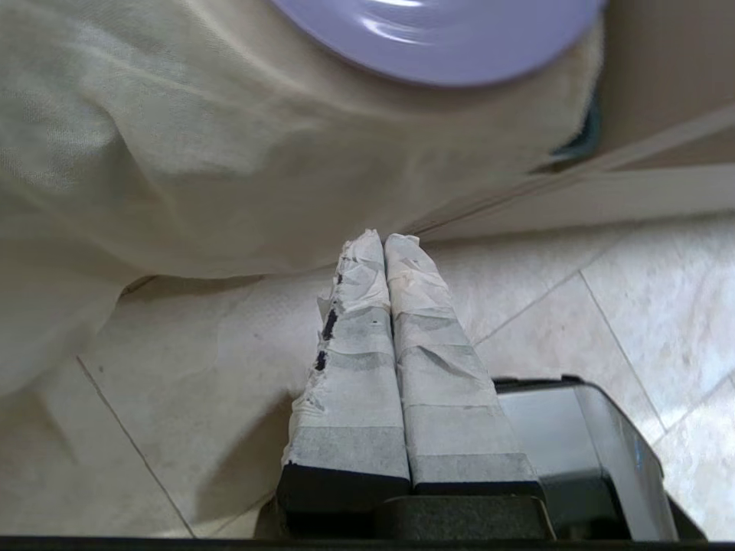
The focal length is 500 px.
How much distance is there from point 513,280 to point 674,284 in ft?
1.100

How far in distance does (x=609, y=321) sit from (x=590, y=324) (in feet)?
0.127

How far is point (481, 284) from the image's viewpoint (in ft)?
2.614

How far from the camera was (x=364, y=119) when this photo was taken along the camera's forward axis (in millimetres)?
224

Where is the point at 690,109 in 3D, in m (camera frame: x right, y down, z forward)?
(0.160, -0.083, 0.256)

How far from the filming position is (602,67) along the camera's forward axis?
301mm

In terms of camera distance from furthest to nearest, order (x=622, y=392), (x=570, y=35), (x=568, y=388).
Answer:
(x=622, y=392)
(x=568, y=388)
(x=570, y=35)

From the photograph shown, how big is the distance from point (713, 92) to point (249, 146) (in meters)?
0.220

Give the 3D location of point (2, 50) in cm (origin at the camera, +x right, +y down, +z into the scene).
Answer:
(-14.0, -8.7, 18.4)

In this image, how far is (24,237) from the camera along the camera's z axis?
0.785 ft

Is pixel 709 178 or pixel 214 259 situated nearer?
pixel 214 259

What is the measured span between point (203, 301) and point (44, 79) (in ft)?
1.597

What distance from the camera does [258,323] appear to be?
684 millimetres

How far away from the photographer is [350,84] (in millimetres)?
217

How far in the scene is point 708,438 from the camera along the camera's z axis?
0.922 metres

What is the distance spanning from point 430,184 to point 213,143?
0.123 metres

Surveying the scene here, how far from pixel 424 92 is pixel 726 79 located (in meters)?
0.141

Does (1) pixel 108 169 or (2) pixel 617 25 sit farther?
(2) pixel 617 25

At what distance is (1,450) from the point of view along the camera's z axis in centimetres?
57.4

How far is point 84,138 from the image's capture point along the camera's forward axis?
21.1cm

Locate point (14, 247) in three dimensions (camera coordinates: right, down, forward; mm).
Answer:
(-180, -14, 243)

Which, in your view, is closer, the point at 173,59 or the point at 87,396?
the point at 173,59

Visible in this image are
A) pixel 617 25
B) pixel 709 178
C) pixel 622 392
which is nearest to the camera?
pixel 617 25
